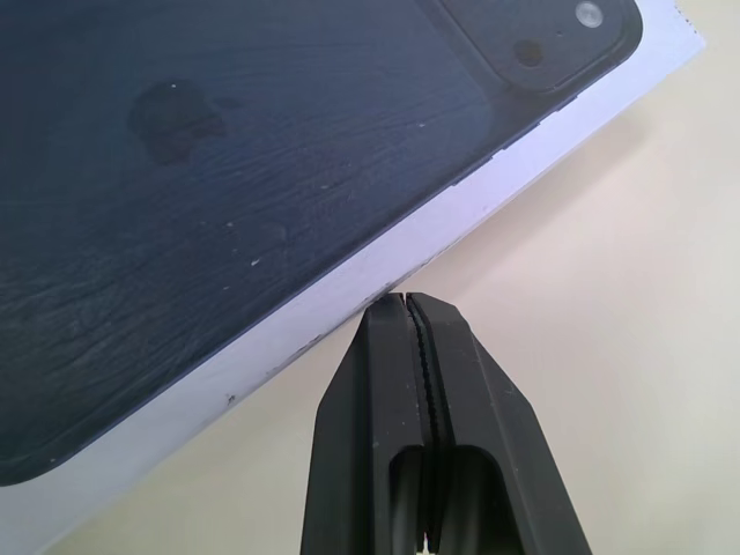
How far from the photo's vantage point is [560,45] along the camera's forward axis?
0.344 feet

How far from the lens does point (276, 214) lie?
0.287 feet

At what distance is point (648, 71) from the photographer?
10.9 cm

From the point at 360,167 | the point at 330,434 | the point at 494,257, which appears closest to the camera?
the point at 330,434

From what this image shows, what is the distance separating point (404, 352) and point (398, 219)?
3.0cm

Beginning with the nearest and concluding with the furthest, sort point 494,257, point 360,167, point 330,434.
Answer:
1. point 330,434
2. point 360,167
3. point 494,257

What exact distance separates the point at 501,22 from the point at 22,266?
11.2cm

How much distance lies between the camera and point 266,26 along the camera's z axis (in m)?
0.093

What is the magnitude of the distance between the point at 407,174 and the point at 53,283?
2.69 inches

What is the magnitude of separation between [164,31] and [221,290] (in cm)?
5.4

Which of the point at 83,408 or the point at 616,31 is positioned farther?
the point at 616,31

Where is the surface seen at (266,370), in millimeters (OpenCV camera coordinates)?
(-17, 17, 81)

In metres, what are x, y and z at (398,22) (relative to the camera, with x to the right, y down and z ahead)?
(0.008, -0.057, 0.100)

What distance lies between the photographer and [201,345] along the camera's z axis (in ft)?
0.264

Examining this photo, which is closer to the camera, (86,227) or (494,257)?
(86,227)

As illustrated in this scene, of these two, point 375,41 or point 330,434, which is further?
point 375,41

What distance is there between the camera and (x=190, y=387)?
0.079 m

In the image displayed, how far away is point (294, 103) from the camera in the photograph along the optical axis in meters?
0.092

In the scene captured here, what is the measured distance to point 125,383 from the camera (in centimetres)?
7.7

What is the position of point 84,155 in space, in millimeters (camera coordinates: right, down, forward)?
(-51, -22, 83)

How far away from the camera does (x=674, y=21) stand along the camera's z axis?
11.4cm

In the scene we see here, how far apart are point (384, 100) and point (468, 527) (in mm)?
80

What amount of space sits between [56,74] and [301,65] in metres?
0.047
